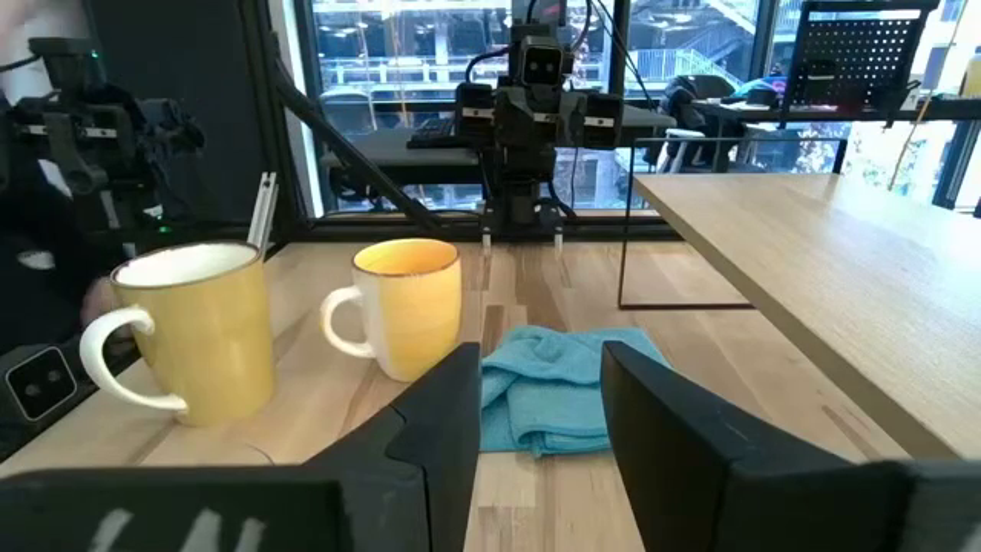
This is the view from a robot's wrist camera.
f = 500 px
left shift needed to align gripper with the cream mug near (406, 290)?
Yes.
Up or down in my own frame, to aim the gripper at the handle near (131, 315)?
Down.
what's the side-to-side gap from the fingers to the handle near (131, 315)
Left: 9.6 inches.
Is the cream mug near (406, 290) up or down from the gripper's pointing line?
Down.
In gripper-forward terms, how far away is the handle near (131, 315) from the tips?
7.3 inches.
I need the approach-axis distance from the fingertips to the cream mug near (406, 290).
9.7 inches.
